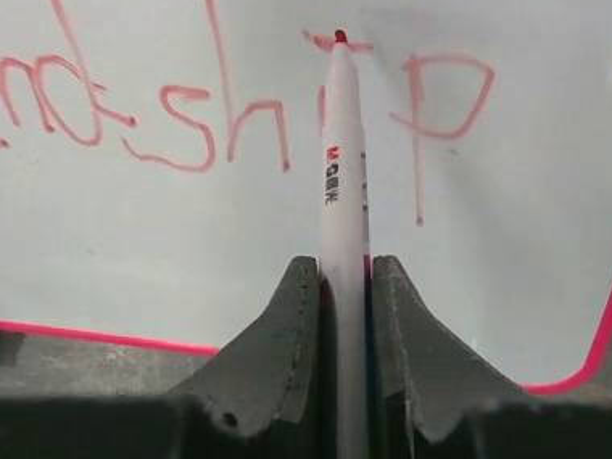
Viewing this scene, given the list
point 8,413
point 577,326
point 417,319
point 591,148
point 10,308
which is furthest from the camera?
point 10,308

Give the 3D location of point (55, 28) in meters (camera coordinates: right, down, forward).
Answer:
(-0.074, -0.060, 0.210)

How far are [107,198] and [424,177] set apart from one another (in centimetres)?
11.6

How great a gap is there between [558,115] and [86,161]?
0.158 metres

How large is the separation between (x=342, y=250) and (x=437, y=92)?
0.082m

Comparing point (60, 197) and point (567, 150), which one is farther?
point (60, 197)

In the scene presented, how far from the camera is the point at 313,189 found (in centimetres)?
23.4

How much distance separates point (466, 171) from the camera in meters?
0.215

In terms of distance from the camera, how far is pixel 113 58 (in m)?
0.214

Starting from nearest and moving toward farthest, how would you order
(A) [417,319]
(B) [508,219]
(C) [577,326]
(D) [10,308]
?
(A) [417,319] → (B) [508,219] → (C) [577,326] → (D) [10,308]

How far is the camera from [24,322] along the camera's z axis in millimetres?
324

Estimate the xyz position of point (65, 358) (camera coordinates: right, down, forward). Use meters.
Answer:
(-0.116, 0.062, 0.351)

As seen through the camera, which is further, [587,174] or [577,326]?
[577,326]

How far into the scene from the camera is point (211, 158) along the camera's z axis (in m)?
0.234

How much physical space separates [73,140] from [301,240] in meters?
0.086

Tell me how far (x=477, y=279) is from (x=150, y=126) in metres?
0.125

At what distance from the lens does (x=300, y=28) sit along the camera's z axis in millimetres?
193

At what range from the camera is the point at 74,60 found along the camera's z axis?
0.217 metres

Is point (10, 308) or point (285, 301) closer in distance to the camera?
point (285, 301)

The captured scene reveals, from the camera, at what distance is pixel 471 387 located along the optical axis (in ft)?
0.260

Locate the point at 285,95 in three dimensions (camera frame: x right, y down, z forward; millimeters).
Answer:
(-6, -41, 210)

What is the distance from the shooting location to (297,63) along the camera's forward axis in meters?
0.201

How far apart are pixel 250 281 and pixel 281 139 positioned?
7.3cm
